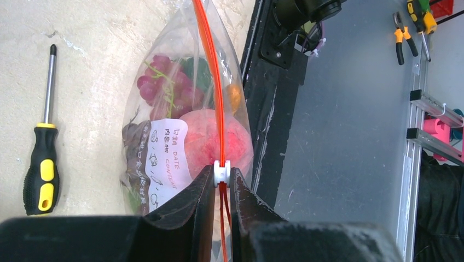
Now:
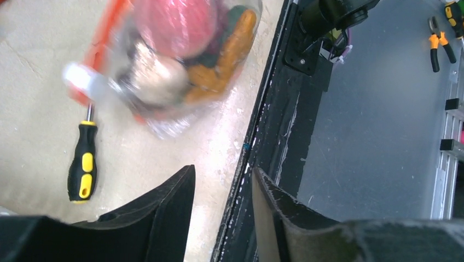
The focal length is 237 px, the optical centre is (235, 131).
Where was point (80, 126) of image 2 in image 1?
[36, 129]
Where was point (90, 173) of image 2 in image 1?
[50, 182]
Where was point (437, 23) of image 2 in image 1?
[401, 18]
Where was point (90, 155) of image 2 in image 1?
[49, 161]
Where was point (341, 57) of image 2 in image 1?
[315, 50]
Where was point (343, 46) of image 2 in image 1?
[317, 39]
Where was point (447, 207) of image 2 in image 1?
[413, 191]
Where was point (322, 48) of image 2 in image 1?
[296, 41]
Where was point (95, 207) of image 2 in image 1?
hidden
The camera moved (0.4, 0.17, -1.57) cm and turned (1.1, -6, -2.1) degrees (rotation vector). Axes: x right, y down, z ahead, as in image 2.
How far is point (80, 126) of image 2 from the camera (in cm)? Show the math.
Match in image 1: (36, 129)
Lens distortion: small
Corrected for the turn = (36, 129) rotated by (-1.1, 6, 2.1) degrees = (75, 127)
Parallax in x = 75 - 80 = -5 px, too small to triangulate
Estimated depth ≈ 29.8 cm
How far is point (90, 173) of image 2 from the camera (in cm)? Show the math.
Match in image 1: (50, 182)
Lens distortion: small
Corrected for the turn = (50, 182) rotated by (-1.1, 6, 2.1) degrees = (85, 177)
Parallax in x = 85 - 90 = -5 px, too small to triangulate
Estimated depth ≈ 29.1 cm
